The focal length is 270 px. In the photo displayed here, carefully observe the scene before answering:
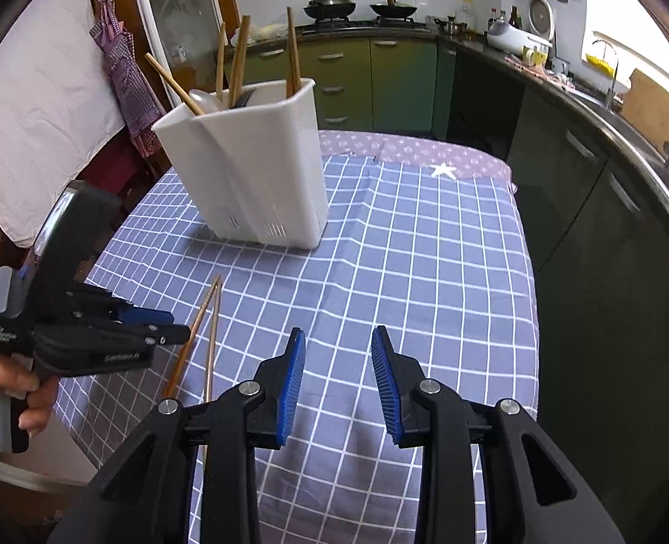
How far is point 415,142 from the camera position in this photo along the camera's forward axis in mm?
388

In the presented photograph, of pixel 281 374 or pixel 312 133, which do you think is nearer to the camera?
pixel 281 374

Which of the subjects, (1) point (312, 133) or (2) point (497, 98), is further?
(2) point (497, 98)

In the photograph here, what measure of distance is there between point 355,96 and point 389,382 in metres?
1.745

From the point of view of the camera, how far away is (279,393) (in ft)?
0.264

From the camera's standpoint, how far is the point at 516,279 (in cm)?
23.3

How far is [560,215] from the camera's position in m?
0.552

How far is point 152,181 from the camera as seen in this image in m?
1.281

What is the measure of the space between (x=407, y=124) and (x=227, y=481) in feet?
6.315

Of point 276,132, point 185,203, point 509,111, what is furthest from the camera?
point 509,111

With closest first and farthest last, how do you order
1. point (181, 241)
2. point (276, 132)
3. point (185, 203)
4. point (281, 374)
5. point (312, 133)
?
point (281, 374)
point (276, 132)
point (312, 133)
point (181, 241)
point (185, 203)

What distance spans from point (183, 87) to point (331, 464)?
1.447m

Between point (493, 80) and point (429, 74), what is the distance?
0.715 meters

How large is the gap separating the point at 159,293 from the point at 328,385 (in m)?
0.220

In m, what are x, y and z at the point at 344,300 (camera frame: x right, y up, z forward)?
(0.009, -0.025, 0.244)

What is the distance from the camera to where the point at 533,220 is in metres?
0.699

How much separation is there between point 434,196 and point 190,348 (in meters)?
0.322

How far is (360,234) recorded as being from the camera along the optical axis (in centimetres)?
28.5

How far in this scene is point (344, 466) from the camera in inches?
6.42

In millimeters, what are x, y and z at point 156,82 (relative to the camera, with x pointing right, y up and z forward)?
(-787, 839, 780)

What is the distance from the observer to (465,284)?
0.238 meters

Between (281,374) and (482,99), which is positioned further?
(482,99)

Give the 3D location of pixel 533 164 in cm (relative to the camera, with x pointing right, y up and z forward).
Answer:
(62.8, 33.8, 63.7)
